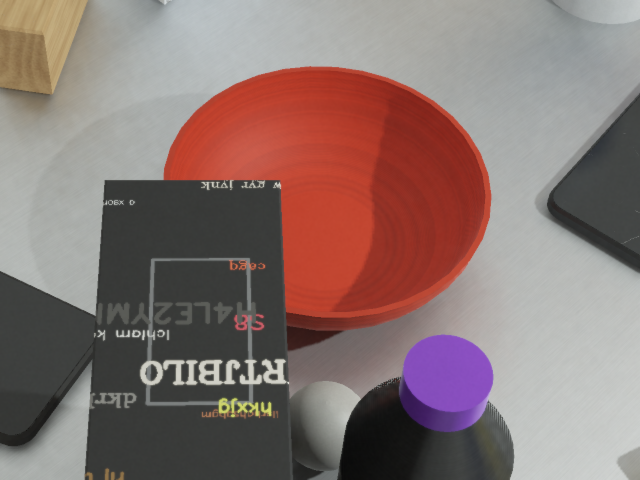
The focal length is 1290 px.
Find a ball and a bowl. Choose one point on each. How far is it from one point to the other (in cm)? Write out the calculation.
Ball: pixel (320, 423), depth ≈ 55.8 cm
Bowl: pixel (348, 187), depth ≈ 68.5 cm
Difference across the image ≈ 10.8 cm
Depth difference = 68.5 - 55.8 = 12.7 cm
Total distance = sqrt(difference across the image^2 + depth difference^2) = sqrt(10.8^2 + 12.7^2) = 16.7 cm
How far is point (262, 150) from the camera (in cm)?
68.2
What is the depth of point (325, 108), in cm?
68.7
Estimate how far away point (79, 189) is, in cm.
67.9
